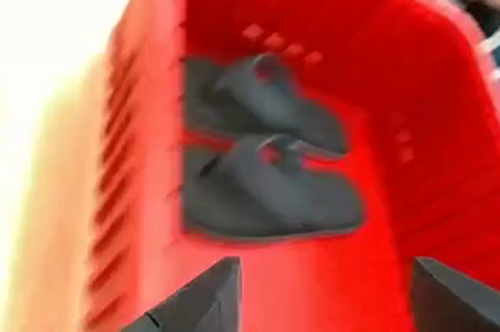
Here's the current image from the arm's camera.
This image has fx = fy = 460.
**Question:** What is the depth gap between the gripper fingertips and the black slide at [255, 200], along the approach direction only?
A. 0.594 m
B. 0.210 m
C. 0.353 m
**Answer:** C

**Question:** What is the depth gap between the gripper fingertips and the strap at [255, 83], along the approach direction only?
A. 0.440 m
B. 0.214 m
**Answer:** A

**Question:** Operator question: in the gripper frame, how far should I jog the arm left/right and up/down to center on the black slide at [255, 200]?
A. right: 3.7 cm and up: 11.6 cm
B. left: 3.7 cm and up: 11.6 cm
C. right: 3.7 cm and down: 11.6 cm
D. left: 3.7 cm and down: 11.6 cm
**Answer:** D

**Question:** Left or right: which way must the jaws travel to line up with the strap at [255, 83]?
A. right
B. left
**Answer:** B

